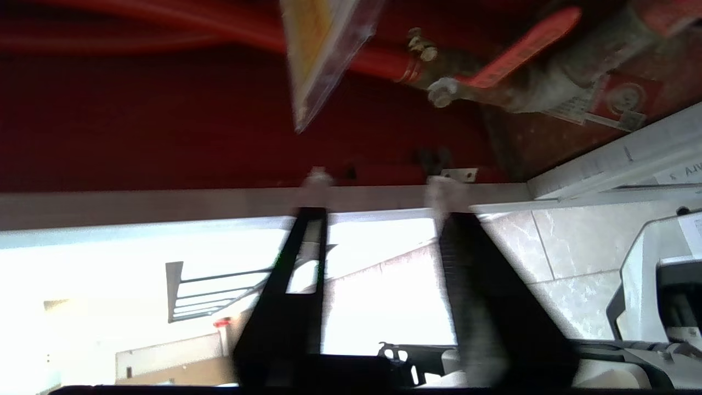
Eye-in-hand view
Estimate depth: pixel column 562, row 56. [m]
About 0.273 meters.
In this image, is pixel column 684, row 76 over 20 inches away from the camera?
No.
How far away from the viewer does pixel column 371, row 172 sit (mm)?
About 289 millimeters.
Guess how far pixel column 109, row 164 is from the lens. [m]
About 0.216 meters.
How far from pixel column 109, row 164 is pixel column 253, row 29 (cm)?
About 12.1 centimeters.
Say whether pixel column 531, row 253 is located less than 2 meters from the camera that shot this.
Yes.
